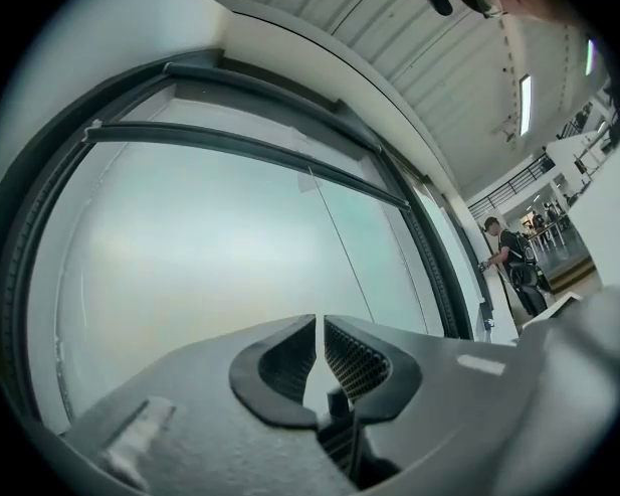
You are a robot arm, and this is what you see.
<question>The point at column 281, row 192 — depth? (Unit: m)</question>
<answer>0.276</answer>
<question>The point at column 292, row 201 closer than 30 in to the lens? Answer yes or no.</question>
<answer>yes</answer>
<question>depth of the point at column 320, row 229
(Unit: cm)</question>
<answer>28.6</answer>
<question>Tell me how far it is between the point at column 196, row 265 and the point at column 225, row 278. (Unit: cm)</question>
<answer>4.0</answer>
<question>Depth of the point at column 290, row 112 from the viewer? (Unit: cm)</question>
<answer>35.7</answer>
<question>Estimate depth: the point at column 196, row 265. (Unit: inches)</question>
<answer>6.4</answer>
